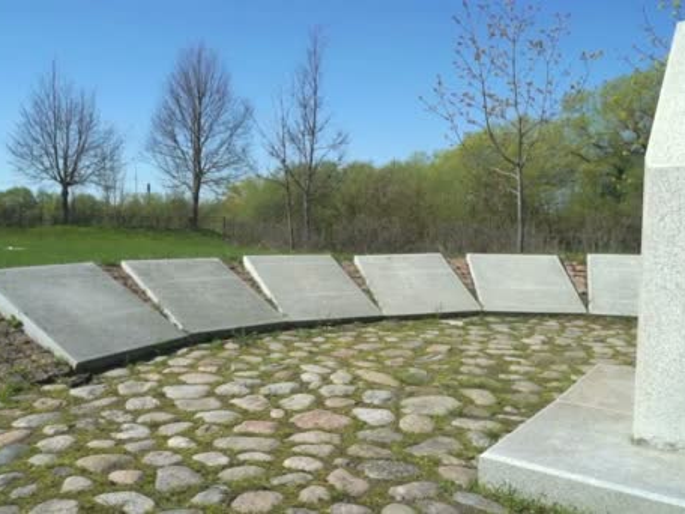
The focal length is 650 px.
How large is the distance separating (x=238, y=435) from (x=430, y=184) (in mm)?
20598

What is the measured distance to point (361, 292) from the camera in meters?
7.07

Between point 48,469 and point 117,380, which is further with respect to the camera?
point 117,380

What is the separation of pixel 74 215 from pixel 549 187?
23.0 meters

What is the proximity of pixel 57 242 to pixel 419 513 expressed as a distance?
74.7 feet

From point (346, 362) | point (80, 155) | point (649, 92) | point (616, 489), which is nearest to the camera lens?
point (616, 489)

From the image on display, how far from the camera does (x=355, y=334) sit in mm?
5809

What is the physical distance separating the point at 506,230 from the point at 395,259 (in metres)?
8.44

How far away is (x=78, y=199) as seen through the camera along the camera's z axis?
34.1 metres

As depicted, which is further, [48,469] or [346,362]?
[346,362]

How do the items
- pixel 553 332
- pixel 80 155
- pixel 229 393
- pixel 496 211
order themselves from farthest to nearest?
pixel 80 155 > pixel 496 211 > pixel 553 332 > pixel 229 393

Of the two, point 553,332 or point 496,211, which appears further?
point 496,211

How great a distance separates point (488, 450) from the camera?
2.64 metres

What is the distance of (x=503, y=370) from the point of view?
4454mm

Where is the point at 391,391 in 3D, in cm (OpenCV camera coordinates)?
(29, 79, 387)

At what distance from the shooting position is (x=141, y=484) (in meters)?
2.54

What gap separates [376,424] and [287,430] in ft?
1.48

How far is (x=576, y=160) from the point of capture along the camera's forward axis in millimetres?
22116

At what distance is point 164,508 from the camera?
234 centimetres

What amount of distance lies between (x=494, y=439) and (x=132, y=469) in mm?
1648

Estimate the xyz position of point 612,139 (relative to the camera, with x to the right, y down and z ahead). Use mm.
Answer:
(8726, -3821, 21494)

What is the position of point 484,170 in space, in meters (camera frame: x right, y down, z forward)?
(4.49, -2.74, 20.88)

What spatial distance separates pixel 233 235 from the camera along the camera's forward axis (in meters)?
27.5
